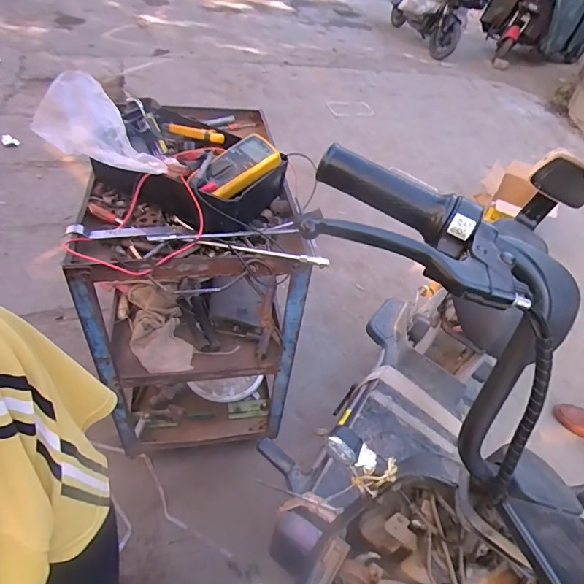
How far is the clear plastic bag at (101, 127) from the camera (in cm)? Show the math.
Opposite edges: (63, 71), (167, 174)
Actual size parallel to the image plane ≈ 25.3 cm
Size in pixels = √((167 - 63)² + (174 - 71)²) = 146 px
Focal length ≈ 420 px
Distance = focal length · actual size / size in pixels = 420 · 25.3 / 146 = 72.8 cm
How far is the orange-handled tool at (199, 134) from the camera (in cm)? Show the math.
Opposite edges: (166, 126), (225, 139)
Actual size parallel to the image plane ≈ 12.3 cm
Size in pixels = √((225 - 166)² + (139 - 126)²) = 60 px
Distance = focal length · actual size / size in pixels = 420 · 12.3 / 60 = 86.1 cm
